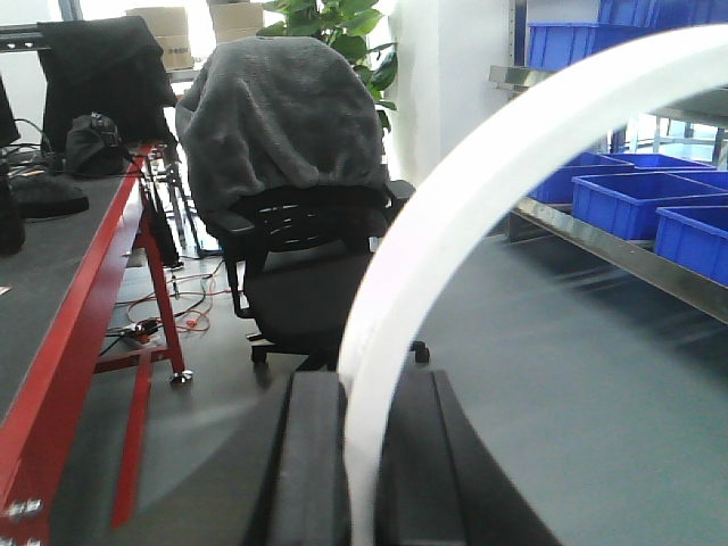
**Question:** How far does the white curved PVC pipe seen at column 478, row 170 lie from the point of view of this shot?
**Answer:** about 8.4 centimeters

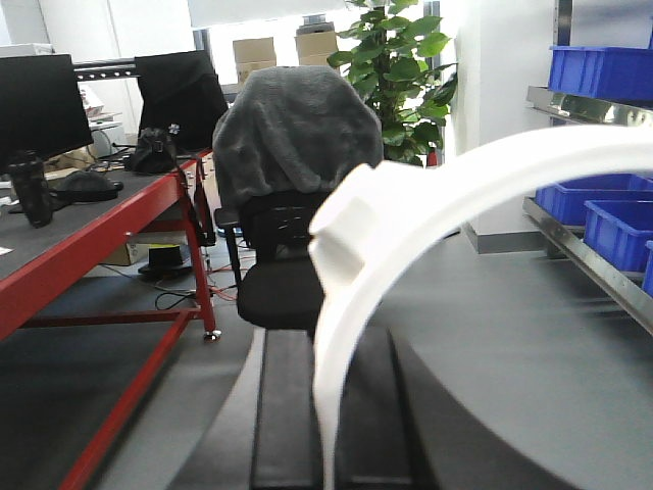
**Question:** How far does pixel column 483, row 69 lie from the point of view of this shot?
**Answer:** about 236.6 centimeters

